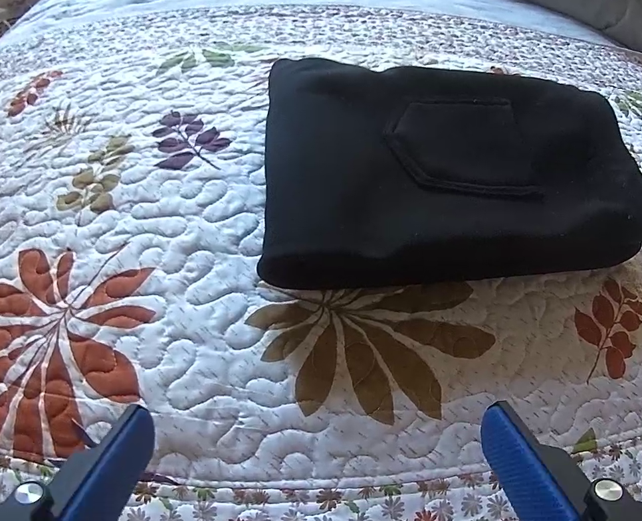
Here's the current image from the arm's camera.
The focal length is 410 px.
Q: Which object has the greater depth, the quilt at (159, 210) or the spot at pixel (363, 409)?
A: The quilt at (159, 210)
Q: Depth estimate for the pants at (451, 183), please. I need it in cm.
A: 24.9 cm
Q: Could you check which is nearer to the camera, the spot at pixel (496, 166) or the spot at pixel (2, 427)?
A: The spot at pixel (2, 427)
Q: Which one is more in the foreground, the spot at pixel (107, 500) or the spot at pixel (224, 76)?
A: The spot at pixel (107, 500)
